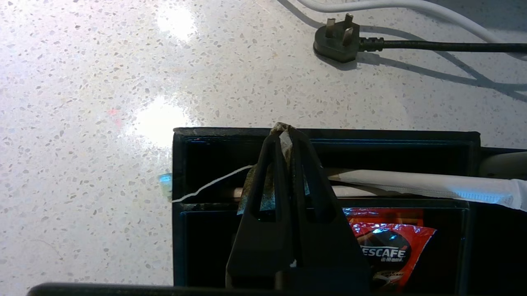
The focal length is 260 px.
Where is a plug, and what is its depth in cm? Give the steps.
Location: (337, 39)
Endpoints: (315, 33), (360, 40)
Size in pixels = sqrt((360 - 315)^2 + (40 - 33)^2) = 46 px
True size ≈ 3.9 cm
Distance = focal length * true size / size in pixels = 260 * 3.9 / 46 = 22.0 cm
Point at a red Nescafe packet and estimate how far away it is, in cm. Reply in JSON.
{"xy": [392, 241], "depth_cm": 16.5}
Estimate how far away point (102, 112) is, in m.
0.21
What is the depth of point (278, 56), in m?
0.24
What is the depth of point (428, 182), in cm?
14.7
